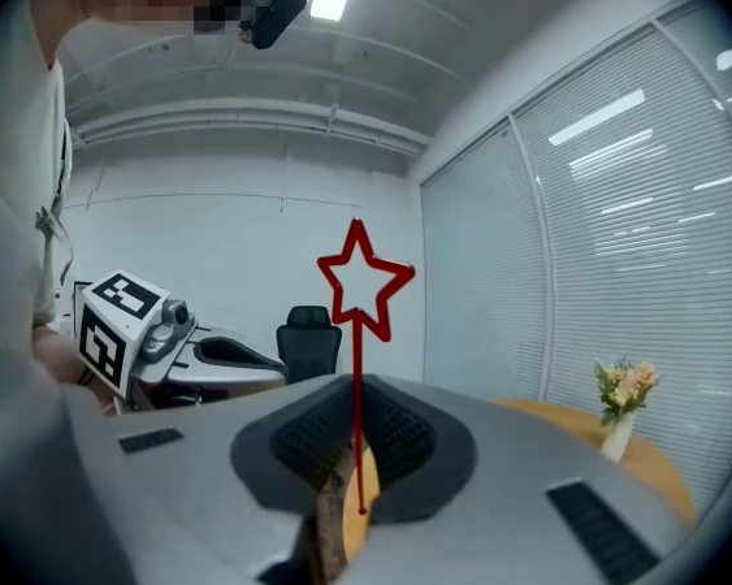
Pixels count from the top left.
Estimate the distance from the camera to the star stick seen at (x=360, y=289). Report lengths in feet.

about 6.2 feet

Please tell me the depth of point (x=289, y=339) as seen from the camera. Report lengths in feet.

about 4.9 feet

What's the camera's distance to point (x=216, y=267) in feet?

about 4.9 feet

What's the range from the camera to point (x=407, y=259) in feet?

about 6.8 feet

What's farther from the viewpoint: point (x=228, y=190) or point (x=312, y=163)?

point (x=312, y=163)

